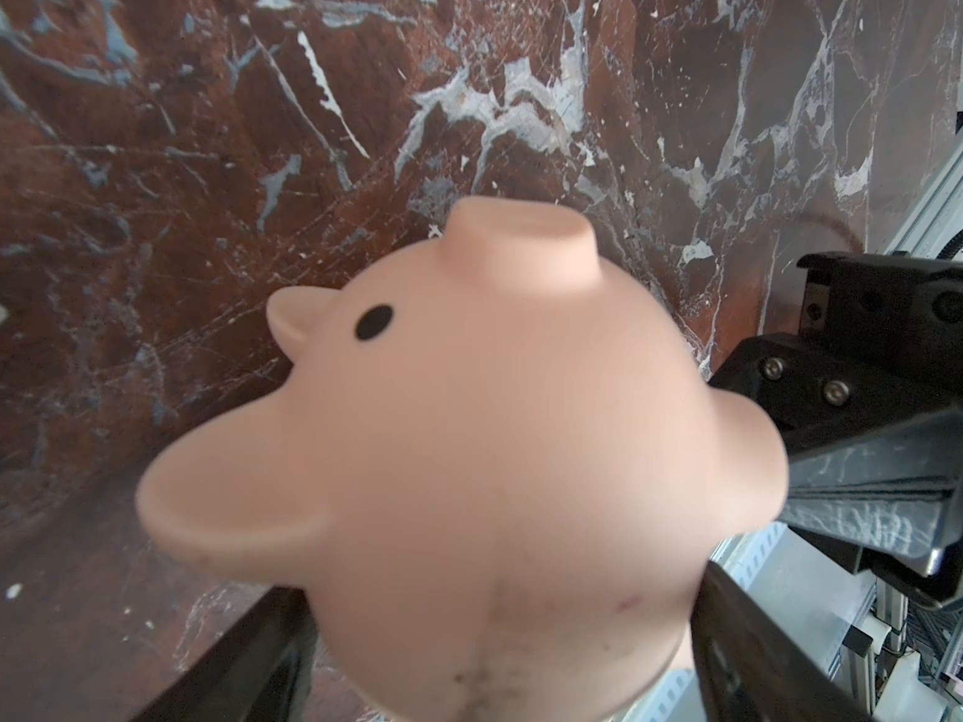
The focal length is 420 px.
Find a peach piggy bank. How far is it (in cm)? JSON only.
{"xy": [492, 472], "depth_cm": 6.1}
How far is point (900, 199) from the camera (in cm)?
37.3
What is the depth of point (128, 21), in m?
0.094
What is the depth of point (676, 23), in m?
0.185
